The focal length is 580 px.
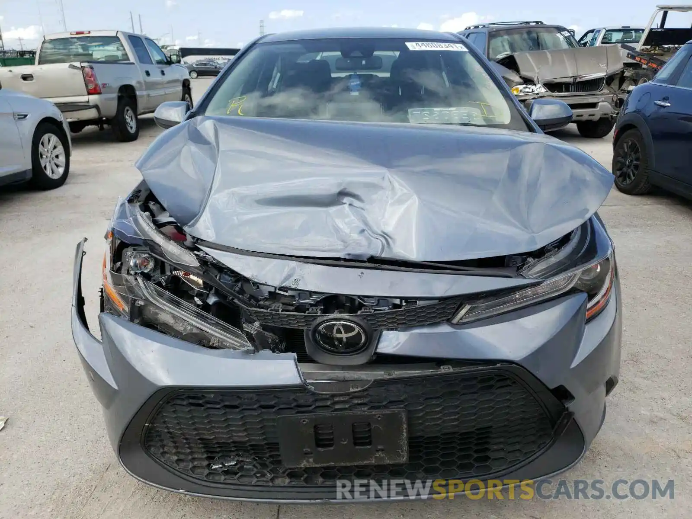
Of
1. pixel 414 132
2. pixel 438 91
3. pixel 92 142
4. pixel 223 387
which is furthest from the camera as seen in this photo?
pixel 92 142

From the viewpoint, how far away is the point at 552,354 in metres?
1.60

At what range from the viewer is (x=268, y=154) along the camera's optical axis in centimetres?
214

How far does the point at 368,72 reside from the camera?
3.03m

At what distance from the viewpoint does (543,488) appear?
6.70 feet

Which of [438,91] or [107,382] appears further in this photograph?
[438,91]

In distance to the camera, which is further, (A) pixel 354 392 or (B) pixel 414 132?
(B) pixel 414 132

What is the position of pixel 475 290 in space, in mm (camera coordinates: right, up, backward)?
(364, -88, -1627)

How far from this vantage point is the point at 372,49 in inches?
125

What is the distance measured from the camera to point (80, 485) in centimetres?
209

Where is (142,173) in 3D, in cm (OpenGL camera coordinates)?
(-74, 31, -211)

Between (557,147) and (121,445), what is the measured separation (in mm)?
1823

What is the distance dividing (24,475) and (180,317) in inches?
41.5

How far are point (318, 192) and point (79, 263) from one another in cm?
99

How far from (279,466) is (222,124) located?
135cm

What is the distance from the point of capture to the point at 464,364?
1.57 meters

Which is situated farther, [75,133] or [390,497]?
[75,133]

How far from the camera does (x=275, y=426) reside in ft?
5.24

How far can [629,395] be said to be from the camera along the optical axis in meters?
2.55

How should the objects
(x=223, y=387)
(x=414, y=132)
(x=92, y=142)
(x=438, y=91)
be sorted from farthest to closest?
(x=92, y=142)
(x=438, y=91)
(x=414, y=132)
(x=223, y=387)

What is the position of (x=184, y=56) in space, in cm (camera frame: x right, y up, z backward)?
(-1401, 1760, -5009)

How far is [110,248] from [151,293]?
31 cm

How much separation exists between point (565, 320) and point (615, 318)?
0.90 feet
